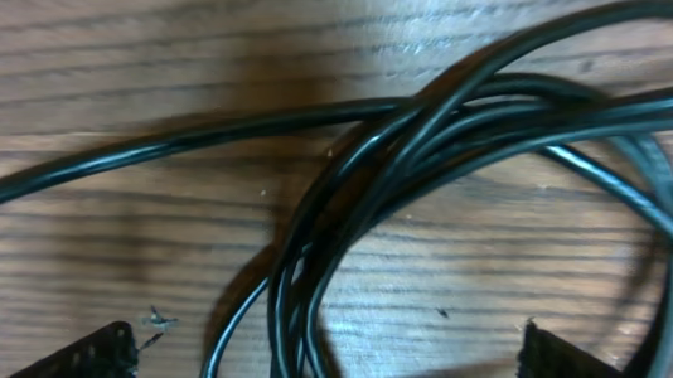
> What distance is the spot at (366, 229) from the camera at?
4.0 in.
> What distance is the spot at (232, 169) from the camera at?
4.0 in.
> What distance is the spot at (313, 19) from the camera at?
3.7 in.
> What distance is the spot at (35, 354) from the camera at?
4.6 in.
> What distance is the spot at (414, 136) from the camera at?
3.7 in.
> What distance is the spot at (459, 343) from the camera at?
4.6 in.
